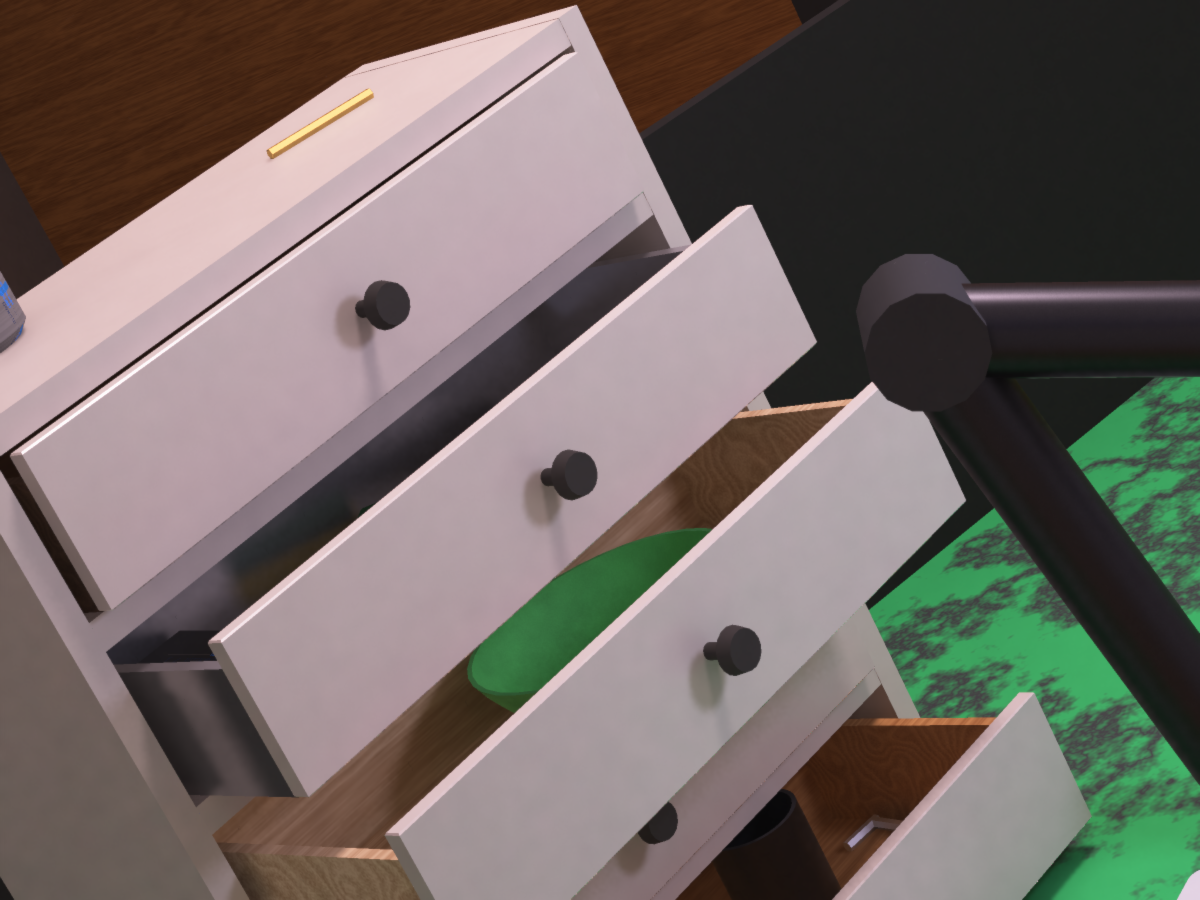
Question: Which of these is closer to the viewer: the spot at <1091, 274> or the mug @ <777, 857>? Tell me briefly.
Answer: Closer: the mug @ <777, 857>

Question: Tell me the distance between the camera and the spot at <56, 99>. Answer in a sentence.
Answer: The camera is 4.79 m from the spot at <56, 99>.

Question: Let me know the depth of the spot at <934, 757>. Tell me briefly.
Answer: Close to 1.88 m.

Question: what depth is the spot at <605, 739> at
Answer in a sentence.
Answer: It's 1.54 m away.

